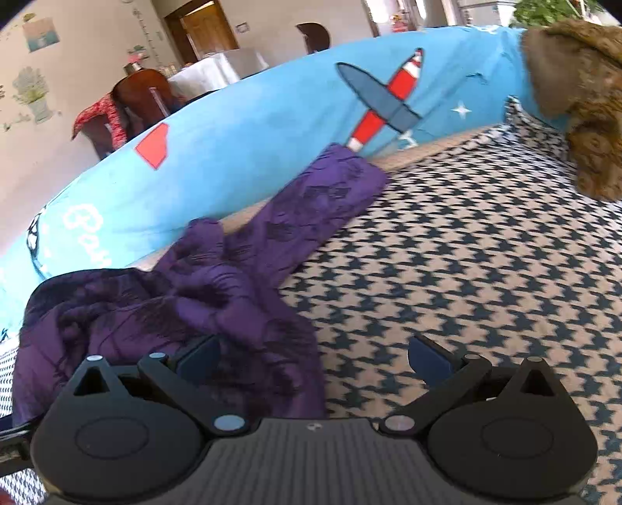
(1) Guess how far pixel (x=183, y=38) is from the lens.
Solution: 276.5 cm
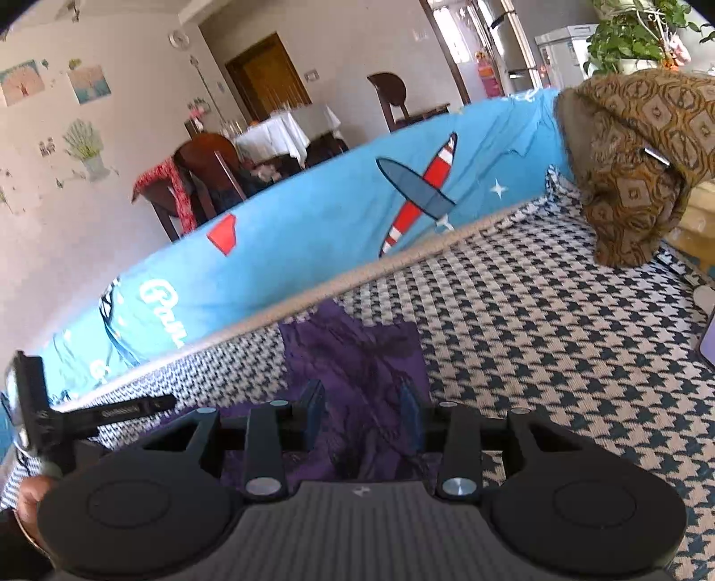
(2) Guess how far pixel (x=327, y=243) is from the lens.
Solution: 48.3 cm
